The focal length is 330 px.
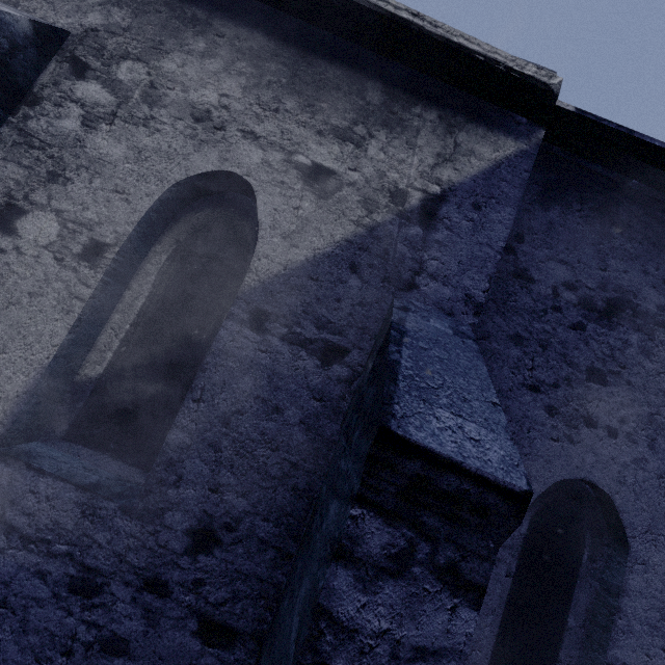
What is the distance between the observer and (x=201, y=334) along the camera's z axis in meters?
2.97

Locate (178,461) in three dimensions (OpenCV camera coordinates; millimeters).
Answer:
(-1137, 953, 2449)

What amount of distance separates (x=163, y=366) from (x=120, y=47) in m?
2.93

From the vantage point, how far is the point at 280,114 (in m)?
3.02

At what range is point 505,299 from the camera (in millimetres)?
3234

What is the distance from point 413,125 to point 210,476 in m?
3.47

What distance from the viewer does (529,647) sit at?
9.55 ft

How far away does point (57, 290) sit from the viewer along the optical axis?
261 centimetres

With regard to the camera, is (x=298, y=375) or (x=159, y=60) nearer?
(x=298, y=375)

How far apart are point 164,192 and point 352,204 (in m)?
1.61

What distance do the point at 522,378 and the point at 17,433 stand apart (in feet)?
13.8

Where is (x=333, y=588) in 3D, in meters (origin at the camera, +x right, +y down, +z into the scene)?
(0.00, 1.02, 1.32)

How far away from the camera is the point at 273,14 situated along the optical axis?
321 cm

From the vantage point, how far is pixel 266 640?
218 cm

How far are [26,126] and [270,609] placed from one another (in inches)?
170

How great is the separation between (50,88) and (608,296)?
5522 millimetres

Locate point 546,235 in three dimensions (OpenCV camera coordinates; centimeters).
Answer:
(217, -99, 338)

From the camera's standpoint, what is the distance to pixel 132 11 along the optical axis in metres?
3.10

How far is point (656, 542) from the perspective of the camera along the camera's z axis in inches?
116

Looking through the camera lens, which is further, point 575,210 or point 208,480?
point 575,210

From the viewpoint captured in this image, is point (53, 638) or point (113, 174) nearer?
point (53, 638)
